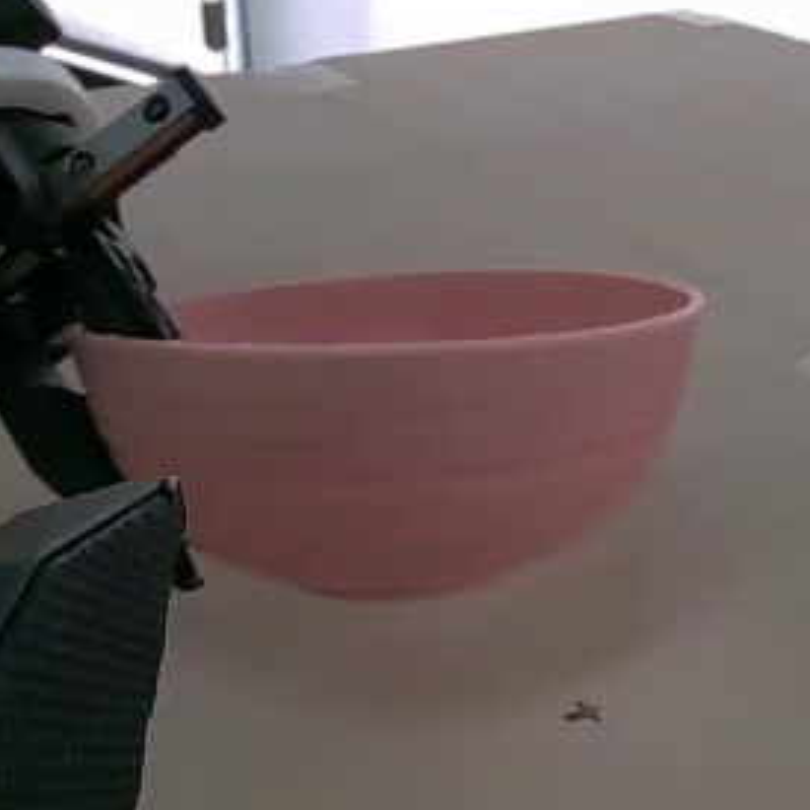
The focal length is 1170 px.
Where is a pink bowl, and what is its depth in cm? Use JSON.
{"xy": [406, 433], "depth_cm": 21.7}
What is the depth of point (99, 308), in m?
0.250
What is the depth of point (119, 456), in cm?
24.4
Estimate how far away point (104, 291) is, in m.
0.251
